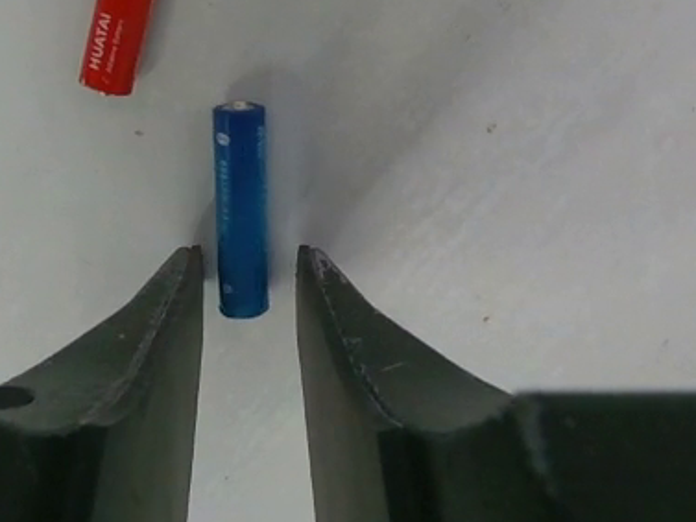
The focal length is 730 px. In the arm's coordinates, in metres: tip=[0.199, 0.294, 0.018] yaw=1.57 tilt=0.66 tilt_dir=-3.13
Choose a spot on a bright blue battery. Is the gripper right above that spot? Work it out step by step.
Bright blue battery: pixel (239, 120)
Going straight down, the gripper lands at: (247, 260)
Offset right in the picture ≈ -0.001 m
Offset up in the picture ≈ 0.030 m
Picture right, in the arm's axes = (cos(yaw), sin(yaw)) = (cos(1.57), sin(1.57)) = (0.001, 1.000)
Picture up, in the arm's axes = (-sin(yaw), cos(yaw)) = (-1.000, 0.001)
Move = offset right × picture right + offset up × picture up = -0.001 × (0.001, 1.000) + 0.030 × (-1.000, 0.001) = (-0.030, -0.001) m
New position = tip + move = (0.199, 0.294) + (-0.030, -0.001) = (0.169, 0.293) m
Length of the move = √((-0.030)² + (-0.001)²) = 0.030 m
Lined up (within 0.02 m)? 0.030 ≥ 0.02, so no
